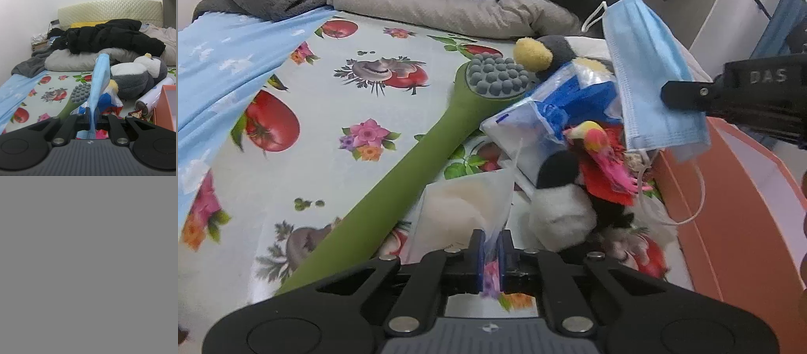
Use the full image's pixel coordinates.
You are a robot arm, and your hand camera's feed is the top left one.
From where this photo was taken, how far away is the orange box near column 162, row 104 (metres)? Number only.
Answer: 0.220
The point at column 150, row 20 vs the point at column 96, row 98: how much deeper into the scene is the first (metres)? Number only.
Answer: 1.162
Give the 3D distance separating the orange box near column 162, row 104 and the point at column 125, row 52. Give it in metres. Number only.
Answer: 0.362
